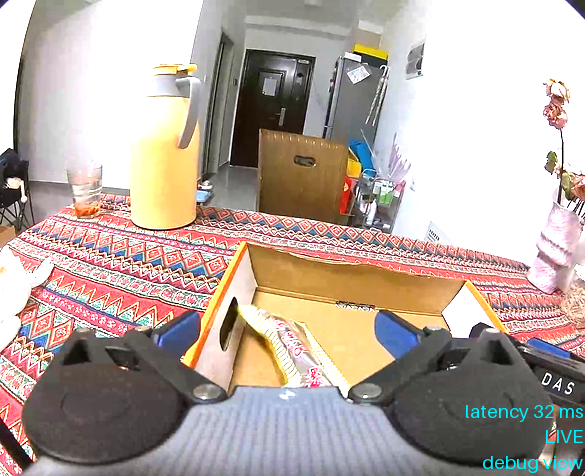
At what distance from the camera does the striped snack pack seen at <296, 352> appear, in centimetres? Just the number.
20.3
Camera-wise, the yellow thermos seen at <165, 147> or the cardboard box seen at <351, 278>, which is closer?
cardboard box
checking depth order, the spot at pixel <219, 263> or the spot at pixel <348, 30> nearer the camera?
spot at pixel <219, 263>
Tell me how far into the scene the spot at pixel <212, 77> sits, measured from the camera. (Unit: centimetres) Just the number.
283.8
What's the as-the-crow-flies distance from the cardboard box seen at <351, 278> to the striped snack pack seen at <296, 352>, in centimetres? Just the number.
16.8
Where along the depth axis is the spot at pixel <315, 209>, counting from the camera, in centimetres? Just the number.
116.0
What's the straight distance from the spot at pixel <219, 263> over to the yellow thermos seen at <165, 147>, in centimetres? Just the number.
22.2
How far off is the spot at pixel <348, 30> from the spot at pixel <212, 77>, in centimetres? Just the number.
236.9
